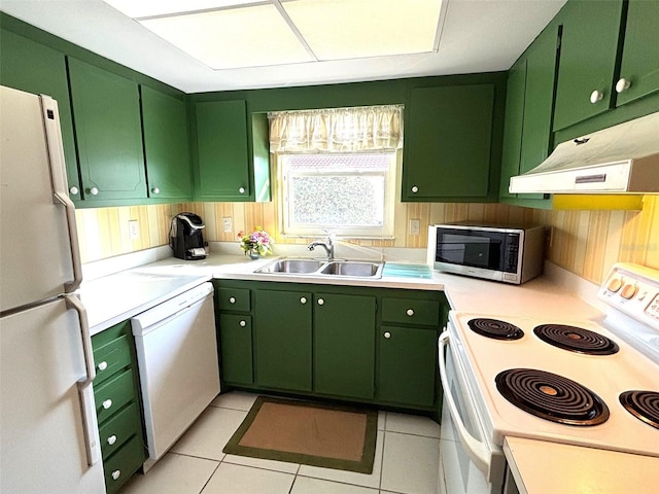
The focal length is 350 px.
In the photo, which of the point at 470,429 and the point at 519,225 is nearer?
the point at 470,429

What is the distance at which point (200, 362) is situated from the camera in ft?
6.84

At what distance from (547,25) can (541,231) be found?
1020 millimetres

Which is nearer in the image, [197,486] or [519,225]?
[197,486]

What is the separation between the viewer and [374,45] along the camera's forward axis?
5.41 feet

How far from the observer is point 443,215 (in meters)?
2.48

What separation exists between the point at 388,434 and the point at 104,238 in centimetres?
209

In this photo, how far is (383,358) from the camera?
2.10 meters

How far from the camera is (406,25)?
1.44 metres

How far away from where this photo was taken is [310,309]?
2135 mm

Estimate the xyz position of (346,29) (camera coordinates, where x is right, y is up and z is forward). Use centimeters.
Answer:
(7, 93, 147)

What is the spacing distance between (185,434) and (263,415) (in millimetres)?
451

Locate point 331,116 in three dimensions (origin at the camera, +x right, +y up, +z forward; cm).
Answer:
(1, 94, 249)

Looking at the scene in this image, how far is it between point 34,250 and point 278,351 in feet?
4.87

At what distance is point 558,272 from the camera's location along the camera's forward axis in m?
1.87

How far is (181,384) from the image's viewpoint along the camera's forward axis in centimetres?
191

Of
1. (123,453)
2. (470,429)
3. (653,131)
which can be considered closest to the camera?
(653,131)

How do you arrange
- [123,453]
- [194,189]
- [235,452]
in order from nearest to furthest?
[123,453] < [235,452] < [194,189]

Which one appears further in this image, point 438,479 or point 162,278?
point 162,278

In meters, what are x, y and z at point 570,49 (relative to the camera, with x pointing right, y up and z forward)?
(0.87, 0.71, 1.25)

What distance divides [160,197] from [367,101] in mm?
1454

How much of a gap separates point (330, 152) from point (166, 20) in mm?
1379

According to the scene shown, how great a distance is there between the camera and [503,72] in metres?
2.00
